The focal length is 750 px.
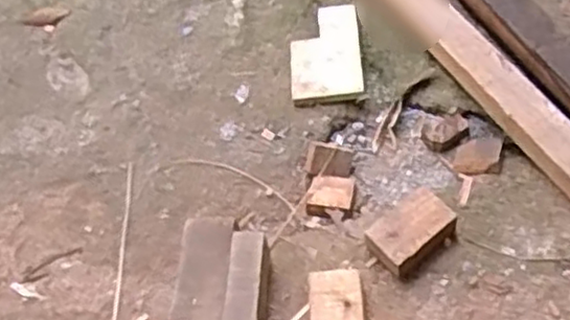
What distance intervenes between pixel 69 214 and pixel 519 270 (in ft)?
1.860

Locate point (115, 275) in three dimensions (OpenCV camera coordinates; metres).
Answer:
(-0.204, 0.140, 0.928)

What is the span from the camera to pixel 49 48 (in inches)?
45.76

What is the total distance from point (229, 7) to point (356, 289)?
0.540m

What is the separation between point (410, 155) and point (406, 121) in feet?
0.167

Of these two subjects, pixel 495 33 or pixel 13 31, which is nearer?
pixel 495 33

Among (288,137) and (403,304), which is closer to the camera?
(403,304)

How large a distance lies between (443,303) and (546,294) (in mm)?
118

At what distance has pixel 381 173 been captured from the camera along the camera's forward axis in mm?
1007

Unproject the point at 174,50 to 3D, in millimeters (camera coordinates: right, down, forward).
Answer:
(-166, -164, 1132)

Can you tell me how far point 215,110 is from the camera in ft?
3.470

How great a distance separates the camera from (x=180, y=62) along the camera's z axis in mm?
1116

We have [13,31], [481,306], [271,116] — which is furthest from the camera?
[13,31]

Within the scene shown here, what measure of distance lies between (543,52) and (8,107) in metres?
0.756

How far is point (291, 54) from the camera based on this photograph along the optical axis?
1.090 meters

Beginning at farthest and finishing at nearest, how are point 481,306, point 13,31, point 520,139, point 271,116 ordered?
1. point 13,31
2. point 271,116
3. point 520,139
4. point 481,306

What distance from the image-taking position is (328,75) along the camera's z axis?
3.463 ft

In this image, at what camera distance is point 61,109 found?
3.586 ft

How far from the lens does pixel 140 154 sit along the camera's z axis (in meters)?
1.016

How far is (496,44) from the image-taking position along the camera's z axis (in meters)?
1.023

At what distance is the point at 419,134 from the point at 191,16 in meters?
0.409

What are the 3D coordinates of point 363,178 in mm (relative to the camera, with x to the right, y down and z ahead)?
(105, 25, 998)

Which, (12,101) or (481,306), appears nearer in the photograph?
(481,306)
